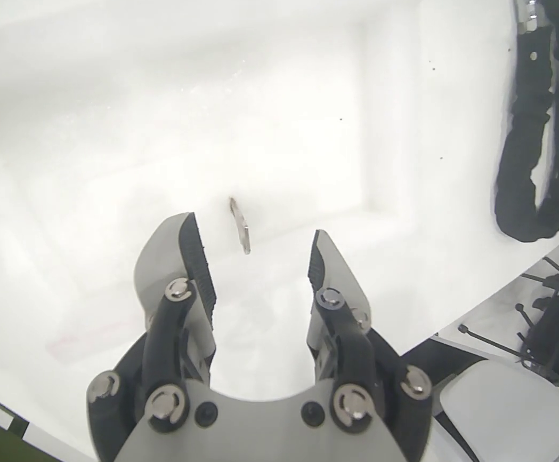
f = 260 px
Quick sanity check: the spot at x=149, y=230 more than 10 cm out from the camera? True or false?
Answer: True.
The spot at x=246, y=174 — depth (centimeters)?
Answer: 16.5 cm.
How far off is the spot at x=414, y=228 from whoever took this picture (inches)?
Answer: 9.9 in.
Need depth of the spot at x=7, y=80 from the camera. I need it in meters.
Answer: 0.113 m.
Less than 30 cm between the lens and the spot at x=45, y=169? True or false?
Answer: True.
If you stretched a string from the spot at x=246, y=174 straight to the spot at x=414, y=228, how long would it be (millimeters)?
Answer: 177 mm.
